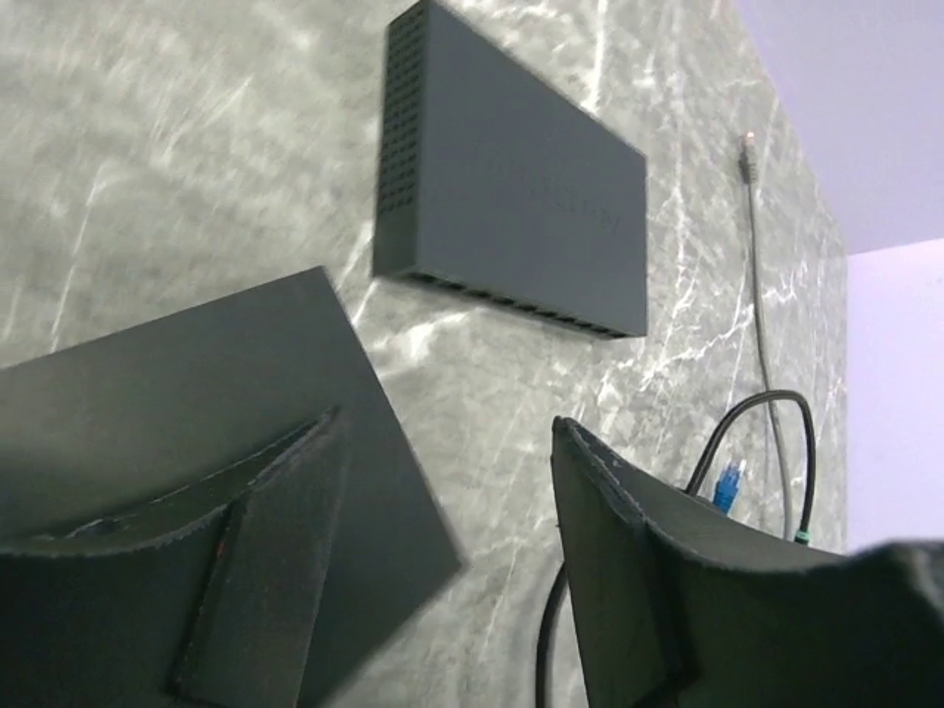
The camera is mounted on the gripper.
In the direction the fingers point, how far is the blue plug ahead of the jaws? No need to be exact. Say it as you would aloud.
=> eleven centimetres
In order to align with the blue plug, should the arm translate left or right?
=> right
